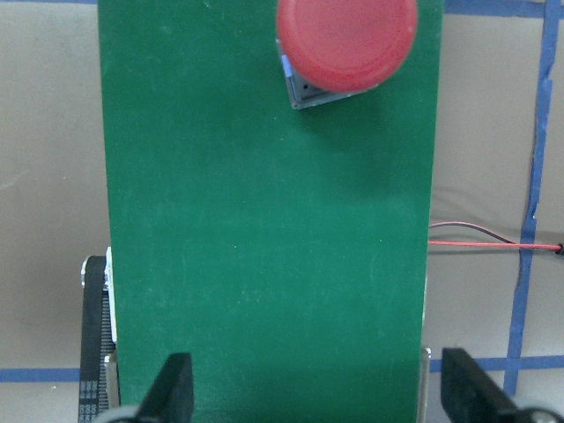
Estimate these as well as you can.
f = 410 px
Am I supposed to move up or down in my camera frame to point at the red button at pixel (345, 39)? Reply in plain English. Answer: Move the hand up.
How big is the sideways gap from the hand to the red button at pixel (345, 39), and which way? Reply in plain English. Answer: 0.007 metres to the right to line up with the red button at pixel (345, 39).
